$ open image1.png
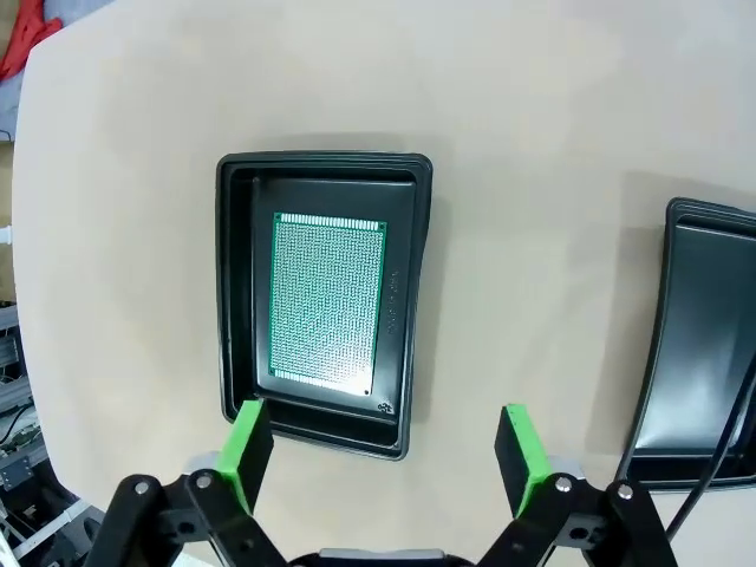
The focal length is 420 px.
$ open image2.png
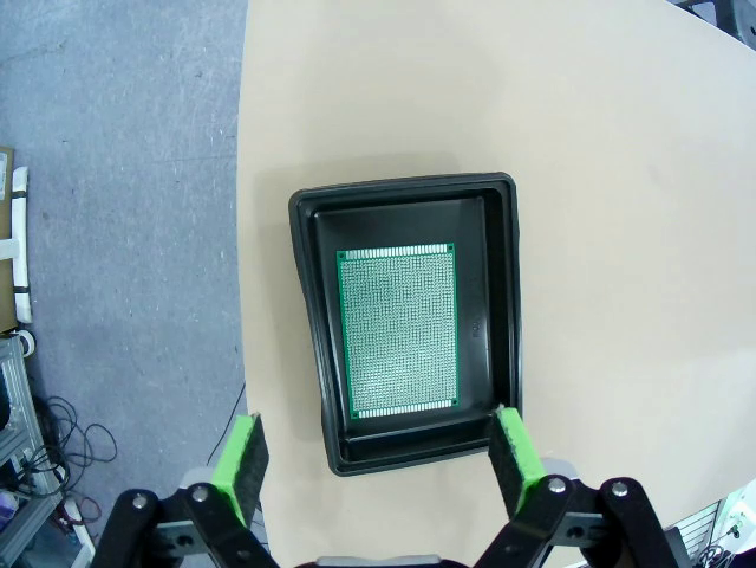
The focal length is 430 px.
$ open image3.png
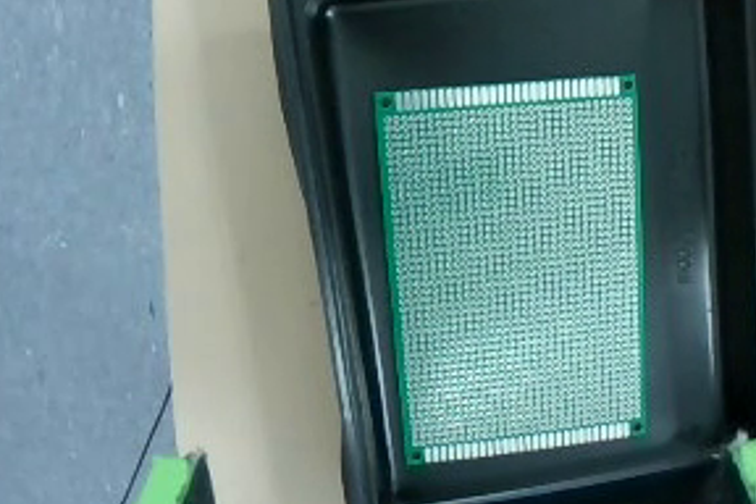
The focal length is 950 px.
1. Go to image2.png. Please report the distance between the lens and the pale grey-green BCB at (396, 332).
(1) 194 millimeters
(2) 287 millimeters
2
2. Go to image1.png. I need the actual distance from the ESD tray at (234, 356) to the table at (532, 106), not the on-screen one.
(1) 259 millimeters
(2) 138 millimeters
1
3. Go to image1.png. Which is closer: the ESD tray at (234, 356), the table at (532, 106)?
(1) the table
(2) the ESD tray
1
